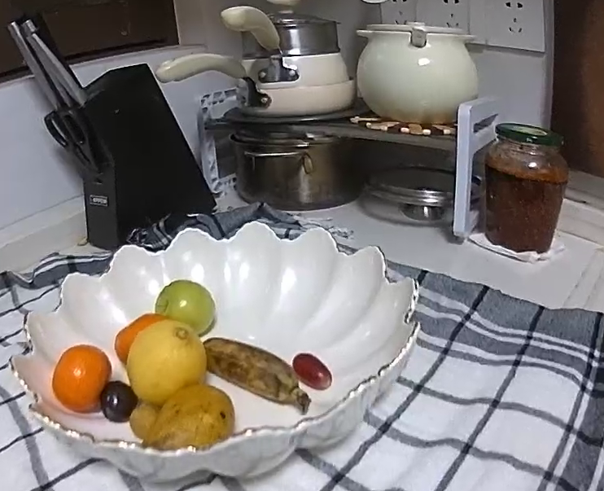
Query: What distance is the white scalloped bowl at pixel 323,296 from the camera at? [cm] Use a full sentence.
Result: The image puts the white scalloped bowl at pixel 323,296 at a depth of 42.5 centimetres.
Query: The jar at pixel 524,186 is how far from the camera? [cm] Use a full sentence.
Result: From where the picture was taken, the jar at pixel 524,186 is about 53.7 centimetres away.
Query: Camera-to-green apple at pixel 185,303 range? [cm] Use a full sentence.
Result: In camera coordinates, the green apple at pixel 185,303 has a depth of 38.7 centimetres.
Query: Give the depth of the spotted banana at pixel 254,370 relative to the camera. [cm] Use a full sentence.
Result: The range from the camera to the spotted banana at pixel 254,370 is 32.4 centimetres.
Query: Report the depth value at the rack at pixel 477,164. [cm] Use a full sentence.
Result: Measured from the camera, the rack at pixel 477,164 is 56.5 centimetres away.
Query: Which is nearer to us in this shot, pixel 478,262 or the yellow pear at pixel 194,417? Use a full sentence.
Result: Of the two, pixel 478,262 and the yellow pear at pixel 194,417, the one nearest the camera is the yellow pear at pixel 194,417.
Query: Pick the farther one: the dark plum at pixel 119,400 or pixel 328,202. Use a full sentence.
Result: In terms of distance to the camera, between the dark plum at pixel 119,400 and pixel 328,202 the larger belongs to pixel 328,202.
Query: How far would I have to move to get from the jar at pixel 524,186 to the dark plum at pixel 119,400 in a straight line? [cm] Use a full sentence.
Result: The segment joining the jar at pixel 524,186 and the dark plum at pixel 119,400 has a length of 47.5 centimetres.
